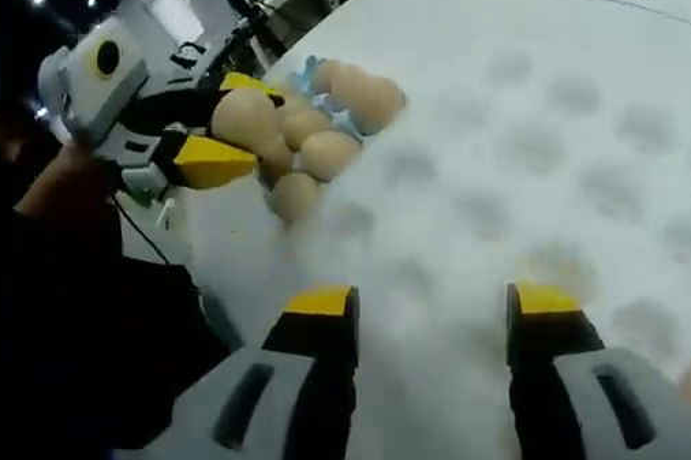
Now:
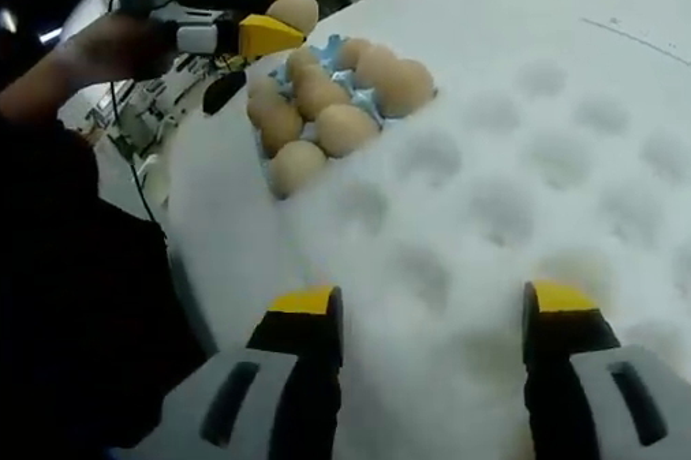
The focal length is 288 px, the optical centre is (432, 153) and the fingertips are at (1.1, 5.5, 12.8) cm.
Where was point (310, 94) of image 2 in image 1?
[293, 127]
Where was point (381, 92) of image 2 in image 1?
[356, 112]
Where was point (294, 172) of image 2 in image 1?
[292, 201]
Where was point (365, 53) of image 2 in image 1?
[336, 77]
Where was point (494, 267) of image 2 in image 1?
[479, 265]
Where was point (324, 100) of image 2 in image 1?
[305, 131]
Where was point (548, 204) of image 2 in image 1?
[528, 194]
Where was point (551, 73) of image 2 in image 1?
[517, 57]
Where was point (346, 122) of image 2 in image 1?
[326, 149]
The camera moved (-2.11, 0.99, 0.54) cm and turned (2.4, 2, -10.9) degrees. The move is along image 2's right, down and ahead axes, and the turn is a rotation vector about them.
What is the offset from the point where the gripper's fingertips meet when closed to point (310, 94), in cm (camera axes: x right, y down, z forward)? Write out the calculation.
Same point in image 1: (293, 127)
Lens distortion: too large to triangulate
Estimated depth: about 21.2 cm
Right of the camera: about -9.8 cm
Down from the camera: about -4.7 cm
From the fingertips = (right, down, depth) - fingertips = (-9.8, -4.7, 21.2) - (1.1, 5.5, 12.8) = (-10.9, -10.2, 8.4) cm
Between the fingers? no
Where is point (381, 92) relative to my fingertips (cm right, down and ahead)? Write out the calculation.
Same point in image 1: (356, 112)
Lens distortion: small
Corrected for the turn = (356, 112) rotated by (-2.4, -2, 10.9) degrees = (354, 109)
Parallax in x = 354 - 381 = -27 px
Pixels from centre = 354 - 432 = -78 px
Depth = (focal length * move right - pixels from centre * move ahead) / parallax = (288 * (-2.11) - (-78) * 0.54) / (-27) = (-607.68 - (-42.12)) / (-27) = -565.56 / (-27) = 20.9 cm
Right of the camera: about -3.8 cm
Down from the camera: about -4.6 cm
From the fingertips = (right, down, depth) - fingertips = (-3.8, -4.6, 20.9) - (1.1, 5.5, 12.8) = (-4.9, -10.1, 8.1) cm
Between the fingers? no
